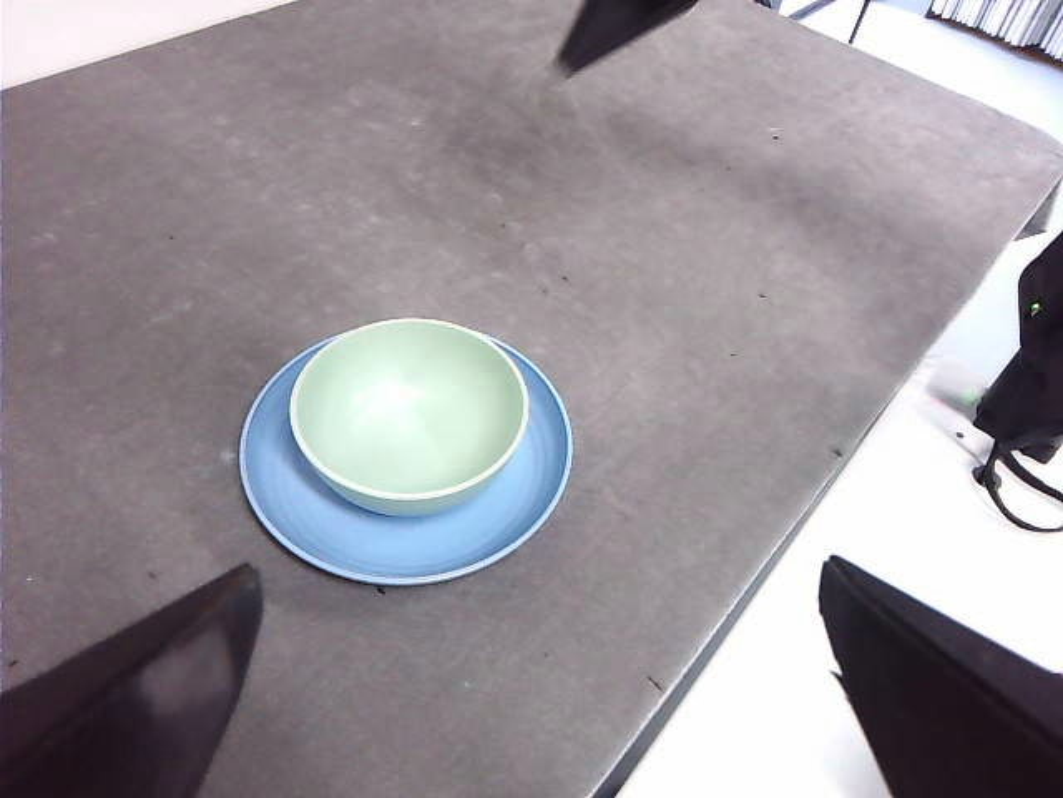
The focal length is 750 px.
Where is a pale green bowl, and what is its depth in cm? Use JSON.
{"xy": [407, 414], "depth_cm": 50.1}
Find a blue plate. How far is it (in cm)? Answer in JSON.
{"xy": [356, 544], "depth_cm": 43.9}
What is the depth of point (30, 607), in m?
0.398
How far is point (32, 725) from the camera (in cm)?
7.7
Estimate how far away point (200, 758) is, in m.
0.105
